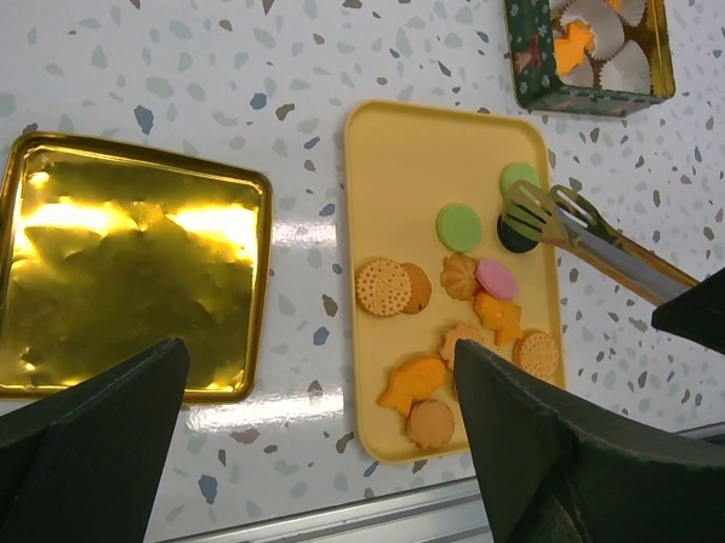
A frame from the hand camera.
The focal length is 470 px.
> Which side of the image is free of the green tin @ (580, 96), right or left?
left
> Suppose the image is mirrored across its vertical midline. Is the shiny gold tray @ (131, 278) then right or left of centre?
right
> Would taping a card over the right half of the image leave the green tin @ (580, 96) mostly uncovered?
no
